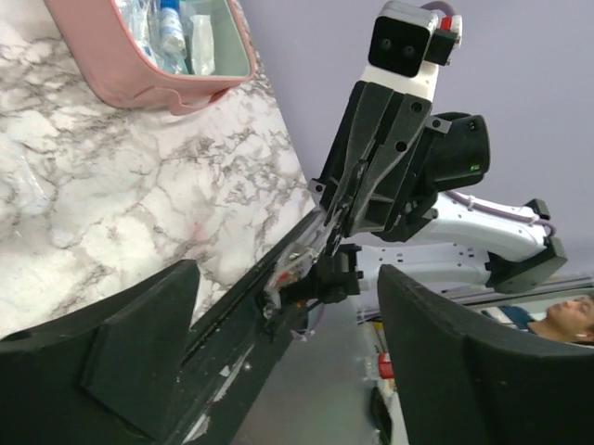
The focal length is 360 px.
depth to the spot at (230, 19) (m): 0.553
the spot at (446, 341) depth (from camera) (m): 0.078
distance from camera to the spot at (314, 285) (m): 0.606
